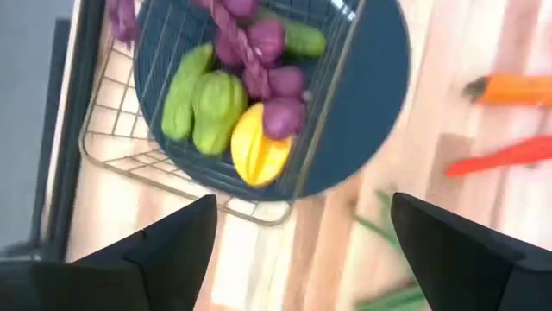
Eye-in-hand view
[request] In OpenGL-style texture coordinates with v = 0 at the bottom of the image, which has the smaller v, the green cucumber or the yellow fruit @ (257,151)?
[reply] the yellow fruit
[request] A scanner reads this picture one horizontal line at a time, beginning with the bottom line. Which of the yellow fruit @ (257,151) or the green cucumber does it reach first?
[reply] the yellow fruit
